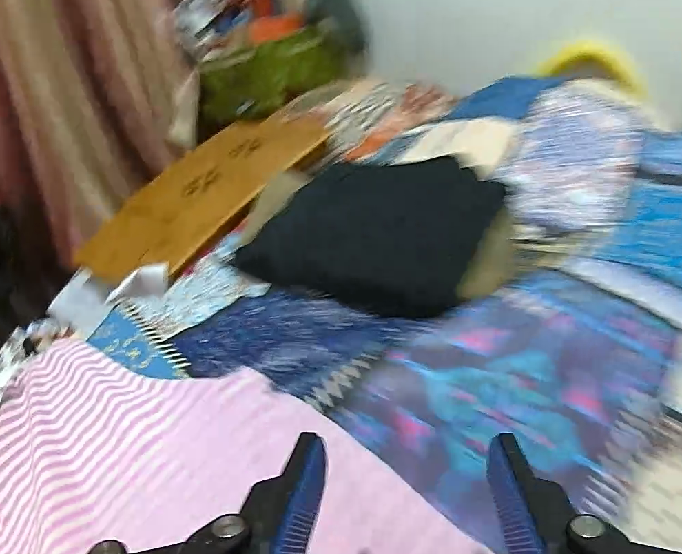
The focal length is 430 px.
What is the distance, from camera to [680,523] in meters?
0.18

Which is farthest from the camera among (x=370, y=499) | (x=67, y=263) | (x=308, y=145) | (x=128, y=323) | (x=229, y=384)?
(x=67, y=263)

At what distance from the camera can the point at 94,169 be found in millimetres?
1421

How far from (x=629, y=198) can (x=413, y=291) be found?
1.107ft

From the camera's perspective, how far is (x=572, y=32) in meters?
1.10

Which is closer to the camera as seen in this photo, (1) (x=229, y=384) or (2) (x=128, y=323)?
(1) (x=229, y=384)

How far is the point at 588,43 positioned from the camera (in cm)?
108.5

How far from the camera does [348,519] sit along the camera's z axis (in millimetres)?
189

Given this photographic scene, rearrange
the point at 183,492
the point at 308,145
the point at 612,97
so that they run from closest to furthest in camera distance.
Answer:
the point at 183,492
the point at 612,97
the point at 308,145

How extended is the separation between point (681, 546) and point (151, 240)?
2.632ft

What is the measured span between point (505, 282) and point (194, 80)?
1.69 meters

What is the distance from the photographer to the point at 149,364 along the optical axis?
0.36 metres

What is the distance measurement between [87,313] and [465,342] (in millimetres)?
744

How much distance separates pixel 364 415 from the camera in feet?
0.89

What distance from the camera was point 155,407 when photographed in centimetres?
30.9

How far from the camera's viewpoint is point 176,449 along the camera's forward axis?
0.880ft

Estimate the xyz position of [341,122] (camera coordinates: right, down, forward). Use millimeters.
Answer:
(-8, -362, 960)

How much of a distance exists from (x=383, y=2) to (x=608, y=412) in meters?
1.66

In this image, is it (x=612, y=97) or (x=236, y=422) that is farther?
(x=612, y=97)

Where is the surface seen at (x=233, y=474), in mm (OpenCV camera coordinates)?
(-69, 116, 234)

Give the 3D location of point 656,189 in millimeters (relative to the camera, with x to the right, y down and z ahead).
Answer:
(405, -135, 443)

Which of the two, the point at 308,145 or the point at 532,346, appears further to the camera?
the point at 308,145

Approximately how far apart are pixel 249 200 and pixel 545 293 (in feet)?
1.74
